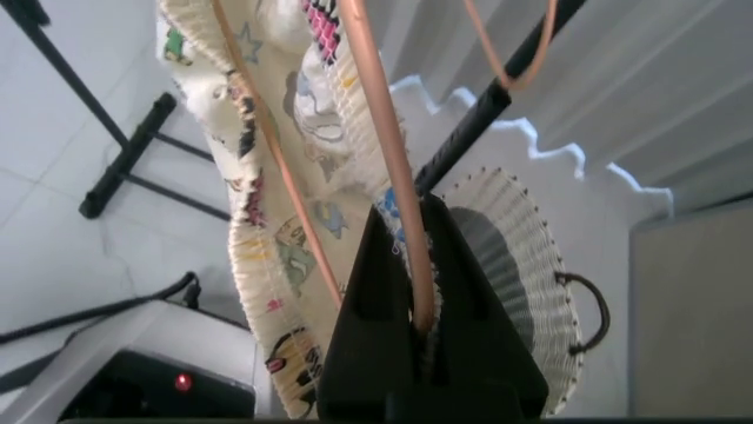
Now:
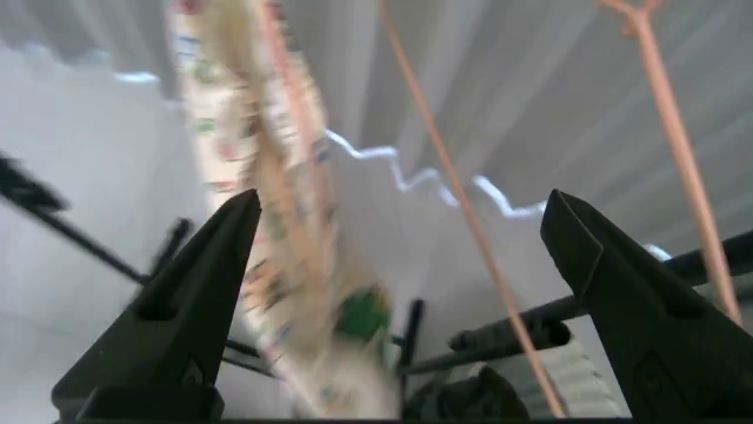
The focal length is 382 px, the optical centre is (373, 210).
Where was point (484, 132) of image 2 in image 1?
[467, 26]
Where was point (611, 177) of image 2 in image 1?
[584, 83]
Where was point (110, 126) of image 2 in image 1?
[93, 0]
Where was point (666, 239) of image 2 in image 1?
[629, 156]
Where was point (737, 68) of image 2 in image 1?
out of view
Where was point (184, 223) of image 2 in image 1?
[168, 98]
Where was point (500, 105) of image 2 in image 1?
out of view
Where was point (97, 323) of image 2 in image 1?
[80, 183]
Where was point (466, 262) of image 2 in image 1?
hidden
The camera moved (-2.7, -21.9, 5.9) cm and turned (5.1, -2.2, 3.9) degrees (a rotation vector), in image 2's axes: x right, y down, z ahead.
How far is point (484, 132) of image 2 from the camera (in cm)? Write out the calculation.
In image 1: (467, 26)
Lens distortion: small
Corrected for the turn = (467, 26) rotated by (-5.1, 2.2, -3.9) degrees = (467, 59)
Shift in y = 59 − 132 = -73 px
Pixels from centre = 59 − 210 = -151 px
Depth = (focal length × move down − pixels from centre × move ahead) ÷ shift = (382 × (-21.9) − (-151) × 5.9) ÷ (-73) = (-8365.8 − (-890.9)) ÷ (-73) = -7474.9 ÷ (-73) = 102.4 cm
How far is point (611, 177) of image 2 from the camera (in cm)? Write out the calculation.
In image 1: (584, 83)
Lens distortion: small
Corrected for the turn = (584, 83) rotated by (-5.1, 2.2, -3.9) degrees = (589, 103)
Shift in y = 103 − 177 = -74 px
Pixels from centre = 103 − 210 = -107 px
Depth = (focal length × move down − pixels from centre × move ahead) ÷ shift = (382 × (-21.9) − (-107) × 5.9) ÷ (-74) = (-8365.8 − (-631.3)) ÷ (-74) = -7734.5 ÷ (-74) = 104.5 cm
